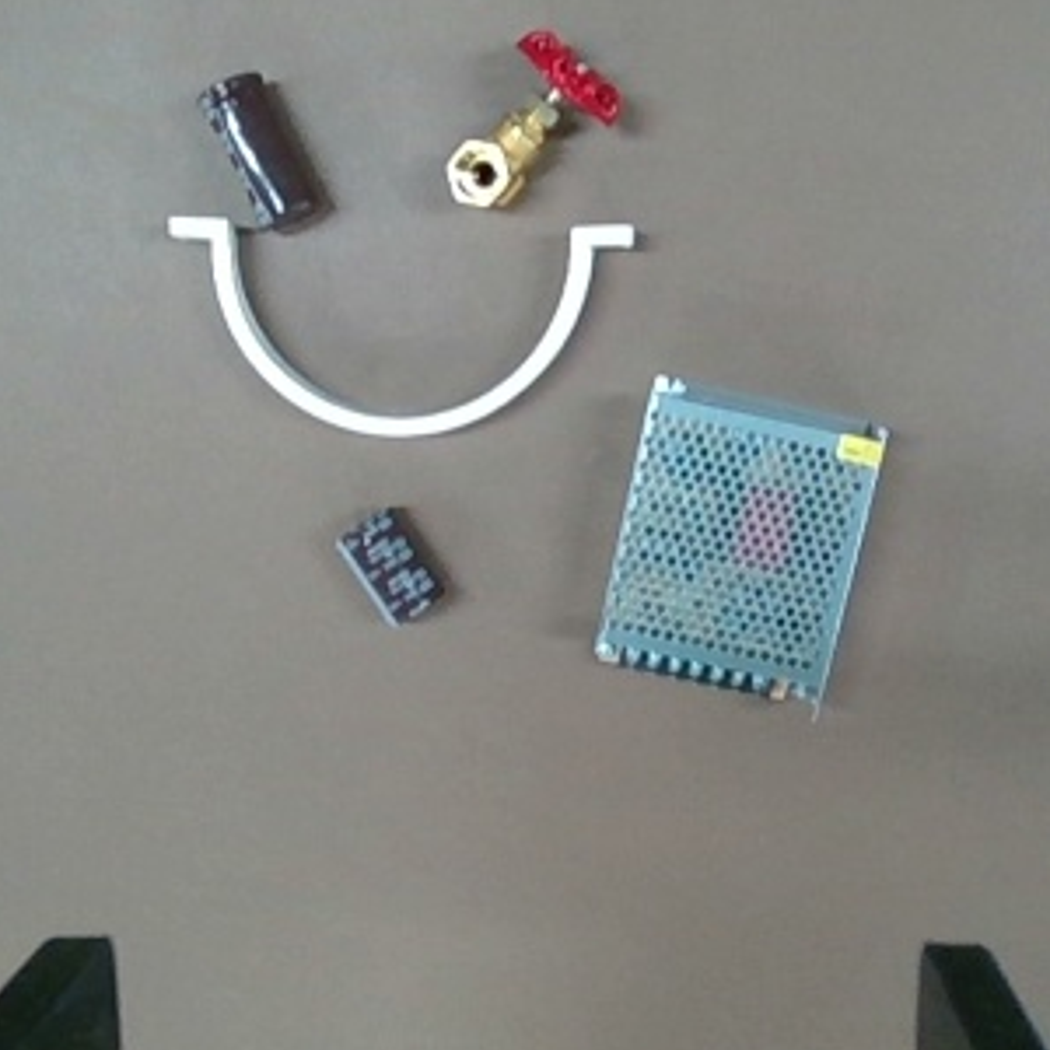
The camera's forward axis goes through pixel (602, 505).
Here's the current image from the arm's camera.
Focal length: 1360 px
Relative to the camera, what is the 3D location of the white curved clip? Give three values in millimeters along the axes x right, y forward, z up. [0, 577, 114]
